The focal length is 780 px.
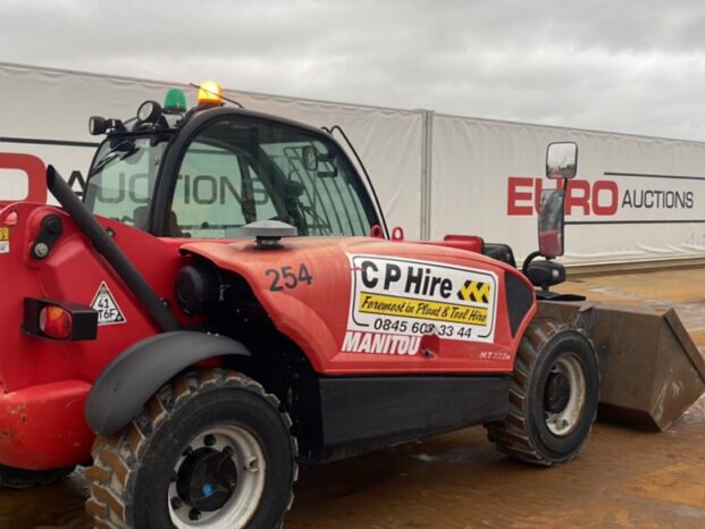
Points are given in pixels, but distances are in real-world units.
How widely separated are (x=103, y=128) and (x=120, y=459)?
1.98 m

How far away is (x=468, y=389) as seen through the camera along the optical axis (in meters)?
4.08

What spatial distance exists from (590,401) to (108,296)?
312 cm

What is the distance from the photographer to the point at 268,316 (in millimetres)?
3306

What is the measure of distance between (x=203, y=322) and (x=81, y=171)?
7.42 meters

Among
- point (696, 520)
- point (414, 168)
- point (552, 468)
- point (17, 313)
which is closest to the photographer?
point (17, 313)

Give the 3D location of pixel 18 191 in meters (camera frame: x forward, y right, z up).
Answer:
(9.65, -4.21, 0.92)

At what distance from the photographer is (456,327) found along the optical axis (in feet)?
13.0

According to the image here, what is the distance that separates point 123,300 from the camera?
3138 millimetres

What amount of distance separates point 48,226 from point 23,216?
4.1 inches

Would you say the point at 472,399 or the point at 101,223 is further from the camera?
the point at 472,399

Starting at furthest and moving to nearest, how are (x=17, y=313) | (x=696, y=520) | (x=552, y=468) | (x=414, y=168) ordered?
(x=414, y=168) → (x=552, y=468) → (x=696, y=520) → (x=17, y=313)

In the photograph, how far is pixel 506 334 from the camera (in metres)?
4.30

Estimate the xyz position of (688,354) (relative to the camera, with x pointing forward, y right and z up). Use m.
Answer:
(5.55, 2.37, -0.64)

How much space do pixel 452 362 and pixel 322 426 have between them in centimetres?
87

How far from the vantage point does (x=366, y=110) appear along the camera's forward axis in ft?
43.2

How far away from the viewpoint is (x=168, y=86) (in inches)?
429

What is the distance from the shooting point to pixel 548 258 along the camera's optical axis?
4708 mm

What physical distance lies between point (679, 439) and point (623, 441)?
39cm

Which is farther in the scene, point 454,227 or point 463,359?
point 454,227

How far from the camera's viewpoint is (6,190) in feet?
31.5

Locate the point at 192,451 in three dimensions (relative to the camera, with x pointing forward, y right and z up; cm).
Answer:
(304, -63, -74)
